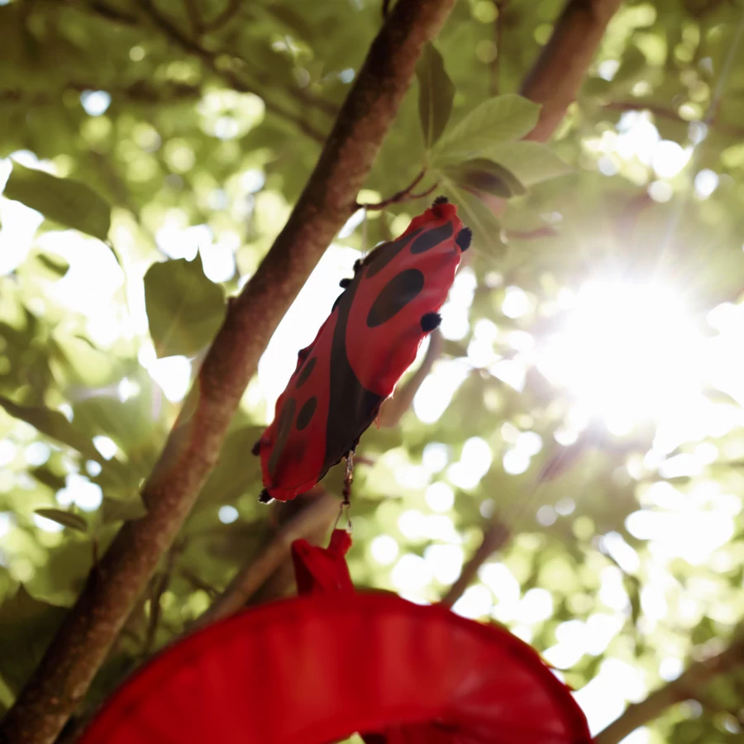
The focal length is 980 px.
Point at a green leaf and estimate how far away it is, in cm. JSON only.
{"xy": [433, 94], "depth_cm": 78.4}
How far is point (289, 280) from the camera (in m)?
0.848
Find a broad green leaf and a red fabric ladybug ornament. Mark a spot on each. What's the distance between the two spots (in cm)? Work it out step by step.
Broad green leaf: at (489, 126), depth ~ 78.0 cm
Red fabric ladybug ornament: at (360, 350), depth ~ 65.1 cm
Difference in the image plane ~ 20.7 cm
Depth difference = 78.0 - 65.1 = 12.9 cm
Total distance = sqrt(difference in the image plane**2 + depth difference**2) = sqrt(20.7**2 + 12.9**2) = 24.4 cm
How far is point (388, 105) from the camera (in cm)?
83.2
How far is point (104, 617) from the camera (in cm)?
82.3
